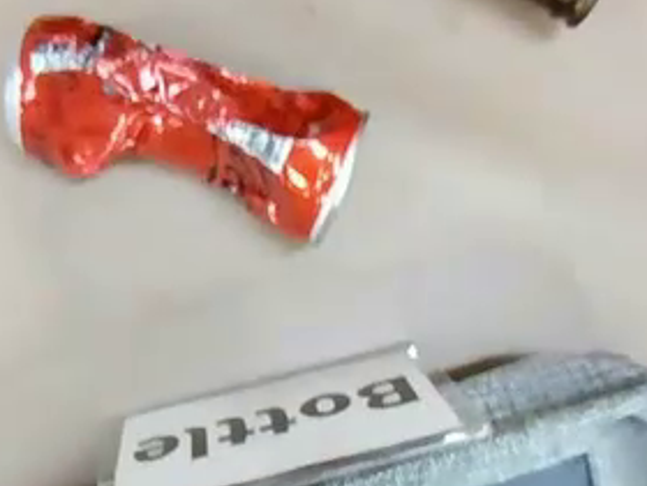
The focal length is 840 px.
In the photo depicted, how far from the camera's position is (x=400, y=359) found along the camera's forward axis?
12.02 inches

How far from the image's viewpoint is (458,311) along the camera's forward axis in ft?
1.062

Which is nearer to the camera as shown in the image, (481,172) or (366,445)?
(366,445)

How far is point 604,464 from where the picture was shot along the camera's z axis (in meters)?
0.317

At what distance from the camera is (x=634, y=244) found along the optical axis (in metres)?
0.337

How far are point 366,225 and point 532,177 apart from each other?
0.072 m

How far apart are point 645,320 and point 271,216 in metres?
0.164

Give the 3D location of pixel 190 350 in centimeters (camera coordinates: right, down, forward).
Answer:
(-4.9, 4.0, 30.9)

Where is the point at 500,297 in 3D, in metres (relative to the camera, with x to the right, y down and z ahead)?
(0.070, 0.020, 0.327)

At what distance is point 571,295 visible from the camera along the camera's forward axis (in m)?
0.331

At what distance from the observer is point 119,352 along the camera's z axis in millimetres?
305

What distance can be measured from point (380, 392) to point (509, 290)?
0.257ft

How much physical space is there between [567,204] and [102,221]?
0.185 m

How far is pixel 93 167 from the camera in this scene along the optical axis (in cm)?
29.2

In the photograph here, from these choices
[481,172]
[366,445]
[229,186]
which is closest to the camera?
[366,445]

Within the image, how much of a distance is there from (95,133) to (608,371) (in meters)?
0.195

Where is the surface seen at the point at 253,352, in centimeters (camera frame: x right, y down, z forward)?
(-2.6, 4.1, 31.2)

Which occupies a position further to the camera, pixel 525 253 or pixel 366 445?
pixel 525 253

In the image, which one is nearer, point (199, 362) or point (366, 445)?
point (366, 445)

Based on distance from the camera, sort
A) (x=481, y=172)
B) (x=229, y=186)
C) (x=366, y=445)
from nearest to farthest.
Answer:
(x=366, y=445), (x=229, y=186), (x=481, y=172)

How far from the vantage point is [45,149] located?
0.284 meters

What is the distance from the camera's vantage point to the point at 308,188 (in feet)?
0.892

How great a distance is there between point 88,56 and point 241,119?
0.182ft
